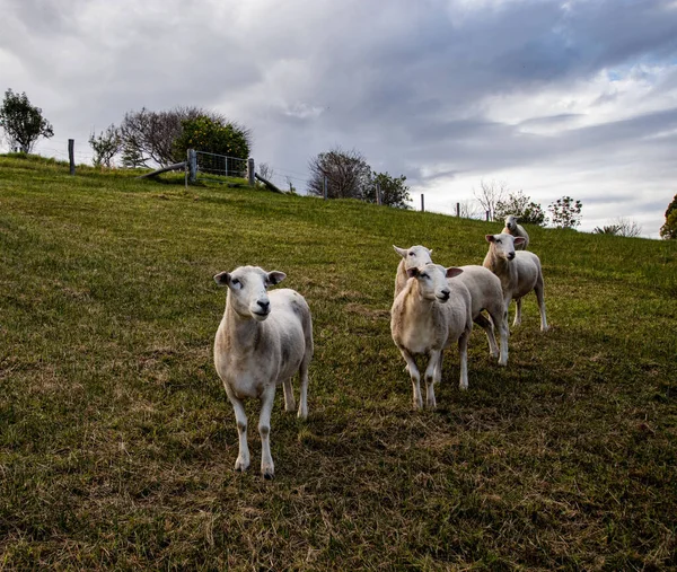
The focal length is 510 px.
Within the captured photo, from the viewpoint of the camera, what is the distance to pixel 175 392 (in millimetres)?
5656

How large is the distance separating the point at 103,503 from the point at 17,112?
41580 millimetres

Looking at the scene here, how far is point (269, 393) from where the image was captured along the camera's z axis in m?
4.23

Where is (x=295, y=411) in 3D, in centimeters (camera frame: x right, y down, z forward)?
(-46, 131, 537)

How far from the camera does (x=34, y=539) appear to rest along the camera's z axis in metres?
3.37

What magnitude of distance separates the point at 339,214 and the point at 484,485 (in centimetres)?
1880

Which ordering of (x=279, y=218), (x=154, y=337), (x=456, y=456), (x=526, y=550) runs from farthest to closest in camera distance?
(x=279, y=218)
(x=154, y=337)
(x=456, y=456)
(x=526, y=550)

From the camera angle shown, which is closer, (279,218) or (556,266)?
(556,266)

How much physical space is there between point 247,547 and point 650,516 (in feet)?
9.63

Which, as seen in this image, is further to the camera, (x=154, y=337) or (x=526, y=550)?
(x=154, y=337)

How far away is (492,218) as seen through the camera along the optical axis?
122ft

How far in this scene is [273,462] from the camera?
4.39 meters

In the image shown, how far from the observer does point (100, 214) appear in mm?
16016

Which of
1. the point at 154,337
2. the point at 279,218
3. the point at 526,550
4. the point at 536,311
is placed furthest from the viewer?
the point at 279,218

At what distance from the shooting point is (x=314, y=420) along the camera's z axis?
5195mm

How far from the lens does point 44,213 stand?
15000 mm

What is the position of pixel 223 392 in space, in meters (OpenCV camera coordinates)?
(-1.28, 1.18, 5.72)

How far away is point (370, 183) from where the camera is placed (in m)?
41.9

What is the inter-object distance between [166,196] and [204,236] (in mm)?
7301

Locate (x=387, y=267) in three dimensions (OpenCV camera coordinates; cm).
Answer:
(127, -47, 1327)

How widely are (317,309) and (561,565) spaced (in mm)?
6225

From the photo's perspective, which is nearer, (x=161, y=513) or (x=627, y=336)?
(x=161, y=513)

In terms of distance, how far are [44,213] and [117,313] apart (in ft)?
29.6
